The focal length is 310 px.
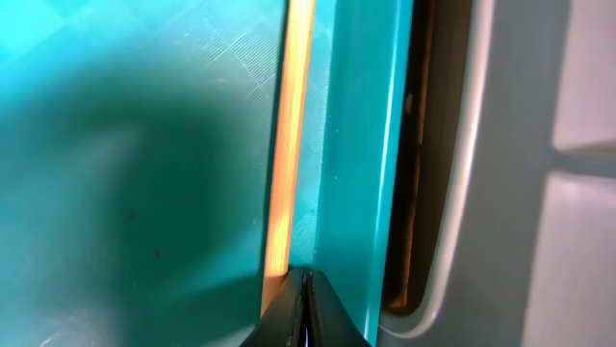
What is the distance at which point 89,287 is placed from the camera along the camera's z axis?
0.078 meters

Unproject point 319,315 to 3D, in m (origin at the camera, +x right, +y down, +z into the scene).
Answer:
(0.003, 0.030, 0.065)

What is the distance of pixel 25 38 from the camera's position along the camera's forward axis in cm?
6.9

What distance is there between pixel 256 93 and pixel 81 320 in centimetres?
7.4

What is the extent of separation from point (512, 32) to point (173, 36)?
7.6cm

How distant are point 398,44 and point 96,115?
0.076m

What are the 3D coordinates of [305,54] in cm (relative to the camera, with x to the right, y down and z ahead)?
(0.0, -3.2, 8.5)

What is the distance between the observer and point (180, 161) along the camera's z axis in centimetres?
8.2

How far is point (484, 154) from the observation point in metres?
0.066

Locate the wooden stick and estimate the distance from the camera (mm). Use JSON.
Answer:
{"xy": [290, 146], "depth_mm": 87}

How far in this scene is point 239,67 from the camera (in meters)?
0.084

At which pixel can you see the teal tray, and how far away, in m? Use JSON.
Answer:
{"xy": [144, 97], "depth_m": 0.077}

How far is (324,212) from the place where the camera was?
0.301 feet

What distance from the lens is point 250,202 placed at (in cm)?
8.9

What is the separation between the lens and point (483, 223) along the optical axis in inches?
2.56

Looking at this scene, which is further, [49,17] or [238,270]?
[238,270]

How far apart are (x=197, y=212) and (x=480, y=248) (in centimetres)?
6.9
